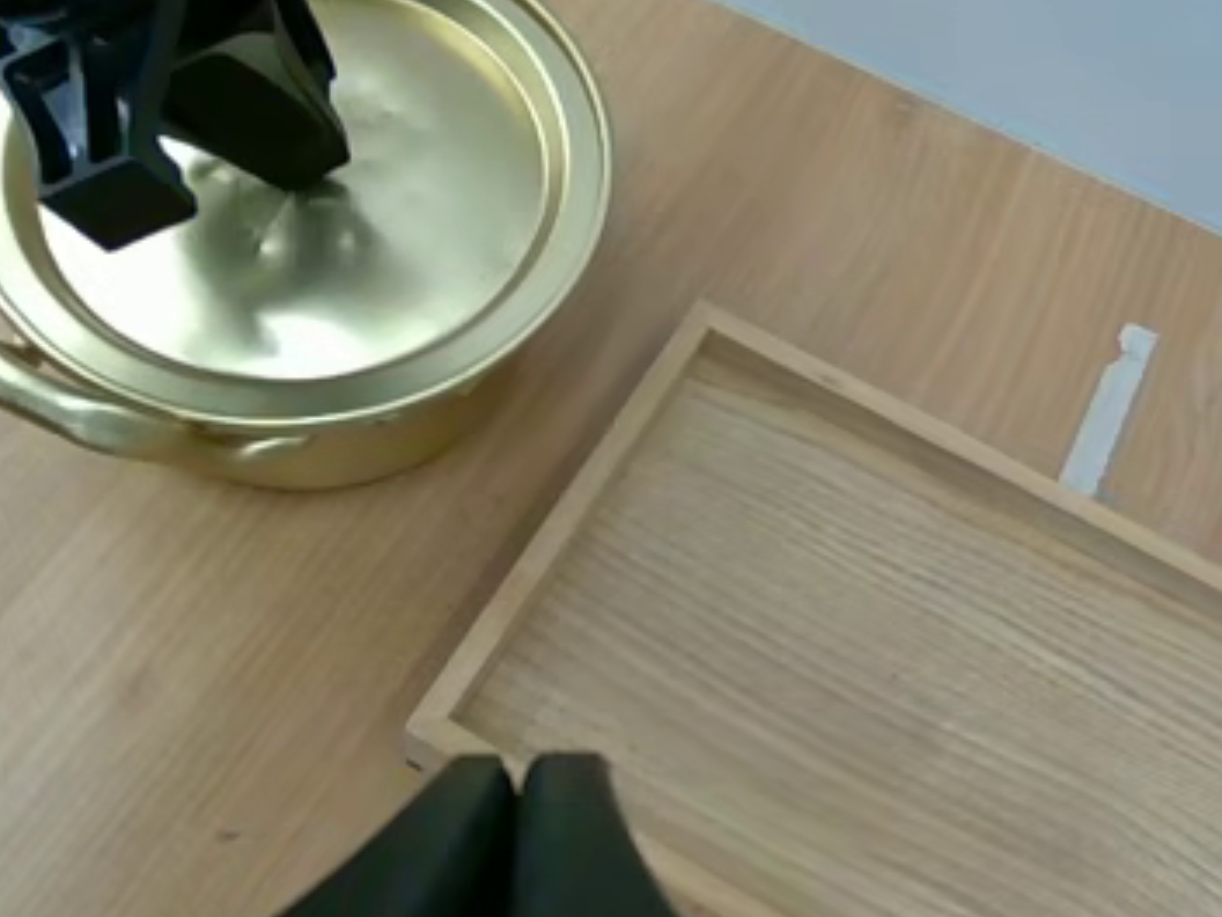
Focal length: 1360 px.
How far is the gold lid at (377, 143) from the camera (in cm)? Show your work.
Actual size: about 16.7 cm
Endpoints: (30, 338), (567, 38)
Size in pixels = sqrt((567 - 30)^2 + (338 - 38)^2) = 615 px
Distance from the camera = focal length * actual size / size in pixels = 1360 * 16.7 / 615 = 36.9 cm
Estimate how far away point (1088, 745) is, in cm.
37.3
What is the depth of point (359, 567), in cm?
38.2
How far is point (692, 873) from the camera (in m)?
0.338
